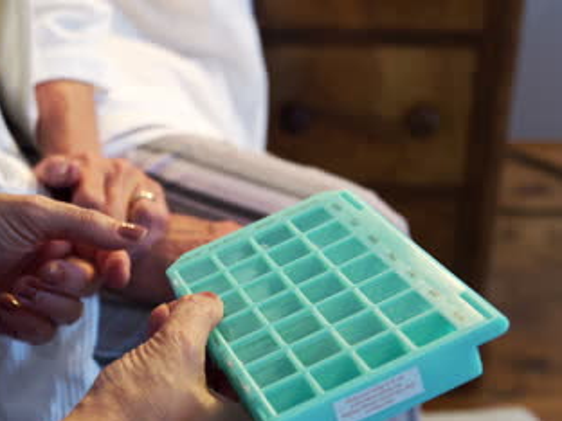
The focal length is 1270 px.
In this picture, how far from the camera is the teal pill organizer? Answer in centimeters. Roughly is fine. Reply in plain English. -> Estimated at 83 cm.
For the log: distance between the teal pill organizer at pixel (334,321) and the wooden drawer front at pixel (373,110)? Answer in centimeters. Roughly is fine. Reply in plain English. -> The distance is about 83 cm.
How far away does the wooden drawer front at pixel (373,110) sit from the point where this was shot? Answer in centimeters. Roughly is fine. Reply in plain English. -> I'd estimate 161 cm.
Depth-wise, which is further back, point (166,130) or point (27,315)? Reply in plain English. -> The more distant is point (166,130).
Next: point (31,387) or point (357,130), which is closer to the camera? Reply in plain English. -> It looks like point (31,387) is nearer.
